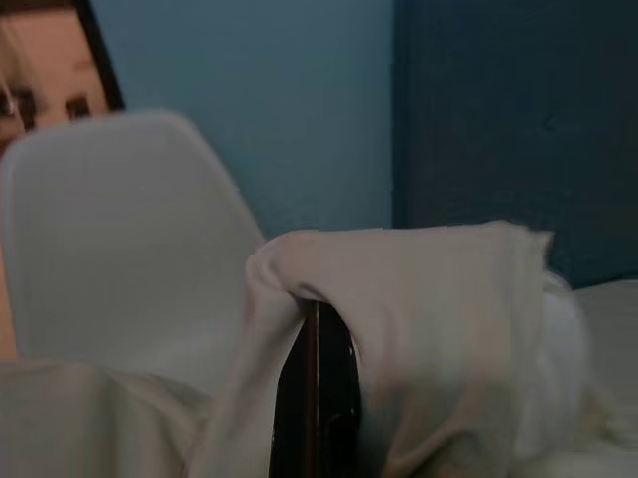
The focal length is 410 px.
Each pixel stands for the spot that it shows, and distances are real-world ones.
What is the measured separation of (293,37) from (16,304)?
1.682ft

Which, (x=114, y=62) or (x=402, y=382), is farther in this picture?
(x=114, y=62)

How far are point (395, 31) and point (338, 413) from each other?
0.567m

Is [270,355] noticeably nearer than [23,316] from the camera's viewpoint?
Yes

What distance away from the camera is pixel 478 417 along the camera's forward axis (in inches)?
3.14

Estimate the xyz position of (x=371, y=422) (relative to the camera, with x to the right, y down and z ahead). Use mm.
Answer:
(11, 36, 77)

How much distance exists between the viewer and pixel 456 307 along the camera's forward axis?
0.093 metres

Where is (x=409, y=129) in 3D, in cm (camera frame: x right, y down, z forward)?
(12.8, -14.0, 55.5)

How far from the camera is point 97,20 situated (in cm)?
52.1

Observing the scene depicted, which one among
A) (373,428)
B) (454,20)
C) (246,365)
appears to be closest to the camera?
(373,428)

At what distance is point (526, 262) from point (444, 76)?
46.5 centimetres

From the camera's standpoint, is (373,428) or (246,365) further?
(246,365)

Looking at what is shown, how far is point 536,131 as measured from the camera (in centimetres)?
57.0

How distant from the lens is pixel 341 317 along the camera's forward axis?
0.288ft

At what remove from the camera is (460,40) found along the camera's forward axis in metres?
0.498

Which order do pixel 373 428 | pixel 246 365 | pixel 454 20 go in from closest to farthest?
pixel 373 428, pixel 246 365, pixel 454 20

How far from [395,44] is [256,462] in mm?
565

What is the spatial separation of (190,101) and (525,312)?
0.571m

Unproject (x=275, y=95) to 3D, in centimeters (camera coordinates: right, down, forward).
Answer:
(-5.7, -19.9, 59.1)

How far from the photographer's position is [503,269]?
10.9cm

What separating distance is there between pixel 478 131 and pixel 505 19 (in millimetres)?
139

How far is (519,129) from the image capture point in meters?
0.566

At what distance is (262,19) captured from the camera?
0.537 m
